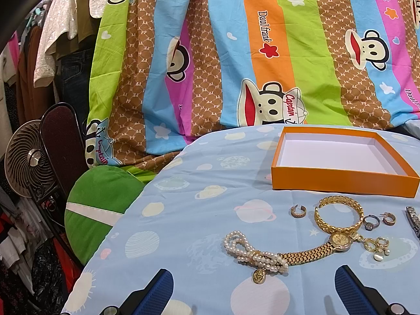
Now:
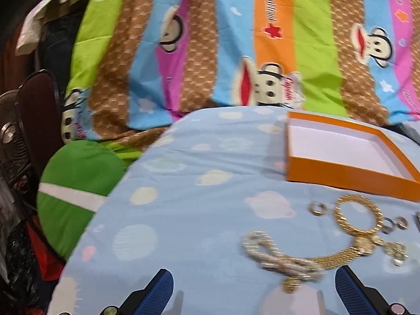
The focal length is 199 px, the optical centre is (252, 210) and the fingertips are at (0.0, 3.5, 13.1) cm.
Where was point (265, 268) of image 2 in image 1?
[241, 262]
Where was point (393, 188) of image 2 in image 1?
[382, 186]
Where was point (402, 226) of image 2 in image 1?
[389, 222]
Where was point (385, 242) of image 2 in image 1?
[365, 238]
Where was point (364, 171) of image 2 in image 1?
[348, 172]
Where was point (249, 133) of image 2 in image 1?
[247, 151]
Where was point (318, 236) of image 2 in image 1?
[294, 235]
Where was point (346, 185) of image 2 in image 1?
[330, 188]
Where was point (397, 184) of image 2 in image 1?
[386, 181]
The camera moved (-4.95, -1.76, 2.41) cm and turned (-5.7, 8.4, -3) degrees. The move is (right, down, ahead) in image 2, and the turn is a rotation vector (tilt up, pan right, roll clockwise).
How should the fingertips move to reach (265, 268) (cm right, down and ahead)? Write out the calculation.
Match in image 1: (241, 262)
Lens distortion: small
Corrected for the turn = (241, 262) rotated by (5.7, -8.4, 3) degrees = (210, 241)
Parallax in x = 210 - 265 = -55 px
Pixels from centre = 210 - 252 = -42 px
Depth = (focal length * move right - pixels from centre * move ahead) / parallax = (199 * (-4.95) - (-42) * 2.41) / (-55) = (-985.05 - (-101.22)) / (-55) = -883.83 / (-55) = 16.1 cm
Right of the camera ≈ 1.1 cm
Down from the camera ≈ 4.9 cm
From the fingertips = (right, down, depth) - fingertips = (1.1, 4.9, 16.1) - (0.0, 3.5, 13.1) = (1.1, 1.4, 3.0) cm
Between the fingers? no
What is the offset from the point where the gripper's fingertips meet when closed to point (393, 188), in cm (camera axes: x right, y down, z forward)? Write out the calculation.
Match in image 1: (382, 186)
Lens distortion: too large to triangulate
Estimated depth ≈ 20.6 cm
Right of the camera ≈ 18.0 cm
Down from the camera ≈ -2.8 cm
From the fingertips = (right, down, depth) - fingertips = (18.0, -2.8, 20.6) - (0.0, 3.5, 13.1) = (18.0, -6.3, 7.5) cm
Between the fingers? no
